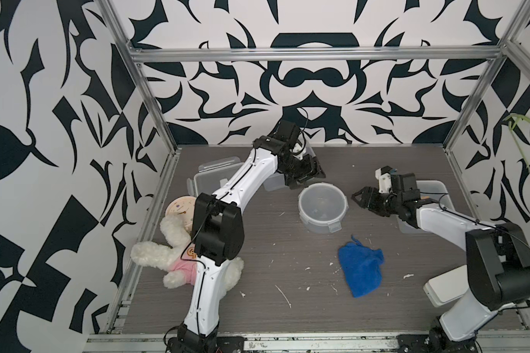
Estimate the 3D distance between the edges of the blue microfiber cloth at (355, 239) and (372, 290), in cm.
16.4
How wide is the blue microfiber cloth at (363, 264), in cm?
12.7
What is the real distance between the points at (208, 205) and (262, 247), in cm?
42.3
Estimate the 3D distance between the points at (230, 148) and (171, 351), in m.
0.75
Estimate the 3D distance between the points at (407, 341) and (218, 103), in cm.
98.8
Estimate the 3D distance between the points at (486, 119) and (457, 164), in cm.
24.7
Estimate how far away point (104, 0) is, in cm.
80.7
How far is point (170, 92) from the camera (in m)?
1.07
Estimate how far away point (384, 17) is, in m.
0.88
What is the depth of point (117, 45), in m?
0.90
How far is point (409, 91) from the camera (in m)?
1.08
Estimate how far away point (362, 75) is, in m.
1.03
